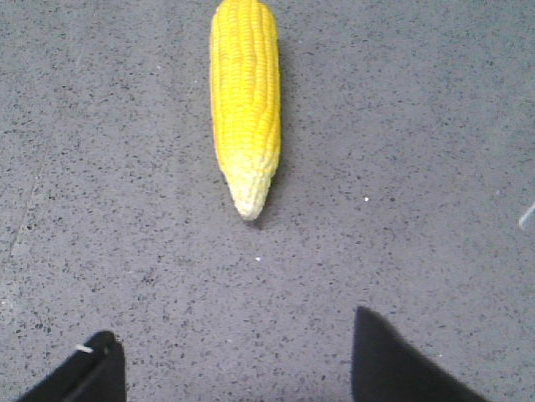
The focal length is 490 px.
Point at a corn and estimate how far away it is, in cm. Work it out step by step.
Pixel: (246, 67)
Endpoints: (212, 110), (279, 110)
Size in pixels = 279 − 212 = 67 px
Real size ≈ 4.5 cm
Distance from the camera = focal length × real size ÷ size in pixels = 490 × 4.5 ÷ 67 = 32.9 cm
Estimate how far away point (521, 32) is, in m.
0.436
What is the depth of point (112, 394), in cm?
10.4
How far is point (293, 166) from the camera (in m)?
0.343
